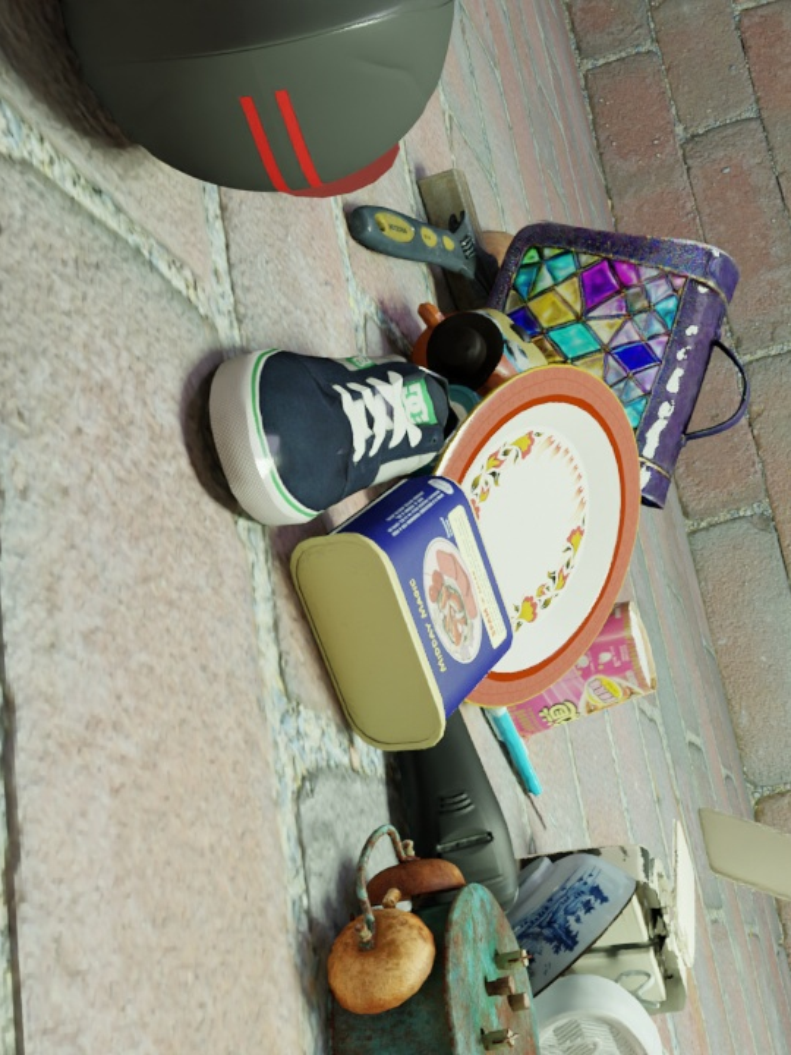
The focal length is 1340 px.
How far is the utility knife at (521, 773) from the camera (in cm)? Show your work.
Edges: (484, 708), (545, 826)
True size across the view ~ 9.6 cm
Size in pixels = sqrt((545 - 484)**2 + (826 - 708)**2) = 133 px
Distance from the camera = focal length * true size / size in pixels = 1340 * 9.6 / 133 = 96.7 cm
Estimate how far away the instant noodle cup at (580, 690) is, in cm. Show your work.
Edges: (509, 711), (653, 657)
True size across the view ~ 11.4 cm
Size in pixels = sqrt((653 - 509)**2 + (711 - 657)**2) = 154 px
Distance from the camera = focal length * true size / size in pixels = 1340 * 11.4 / 154 = 99.2 cm
